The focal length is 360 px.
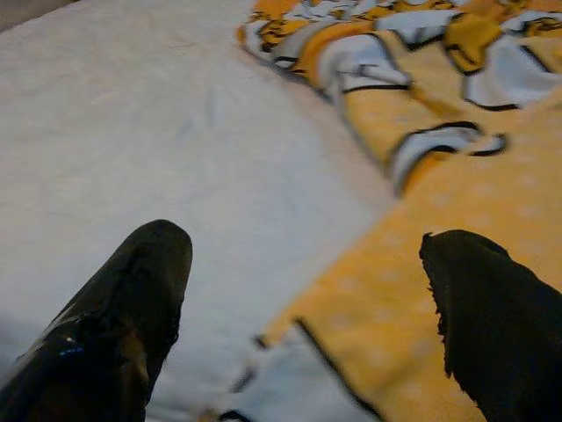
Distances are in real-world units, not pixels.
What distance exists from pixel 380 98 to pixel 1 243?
0.393 metres

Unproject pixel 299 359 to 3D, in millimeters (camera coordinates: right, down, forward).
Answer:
(12, 96, 227)

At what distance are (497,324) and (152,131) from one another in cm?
45.4

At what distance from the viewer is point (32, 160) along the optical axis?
0.444 m

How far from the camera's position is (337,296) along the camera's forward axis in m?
0.235

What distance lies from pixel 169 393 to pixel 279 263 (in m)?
0.125

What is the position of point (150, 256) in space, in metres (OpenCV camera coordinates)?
(-0.029, 0.011, 0.080)

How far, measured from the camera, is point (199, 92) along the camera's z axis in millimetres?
521

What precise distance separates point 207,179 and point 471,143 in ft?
0.808

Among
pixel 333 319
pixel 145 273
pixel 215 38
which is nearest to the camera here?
pixel 145 273

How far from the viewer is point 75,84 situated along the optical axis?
603 millimetres

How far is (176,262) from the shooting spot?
0.296 feet

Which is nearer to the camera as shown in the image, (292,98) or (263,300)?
(263,300)

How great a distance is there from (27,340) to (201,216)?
0.171 m

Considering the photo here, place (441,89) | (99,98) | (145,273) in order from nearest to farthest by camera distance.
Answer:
1. (145,273)
2. (441,89)
3. (99,98)

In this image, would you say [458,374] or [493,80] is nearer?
[458,374]

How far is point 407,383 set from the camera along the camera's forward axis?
0.205 meters

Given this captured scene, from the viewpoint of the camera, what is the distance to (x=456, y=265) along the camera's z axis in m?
0.087

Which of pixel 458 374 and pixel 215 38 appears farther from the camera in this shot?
pixel 215 38

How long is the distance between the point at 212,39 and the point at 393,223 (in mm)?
589

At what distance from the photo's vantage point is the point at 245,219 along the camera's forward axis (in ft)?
1.064

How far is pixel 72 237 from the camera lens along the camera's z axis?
33.9cm

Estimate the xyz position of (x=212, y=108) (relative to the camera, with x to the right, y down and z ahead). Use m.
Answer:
(-0.094, -0.135, 0.481)
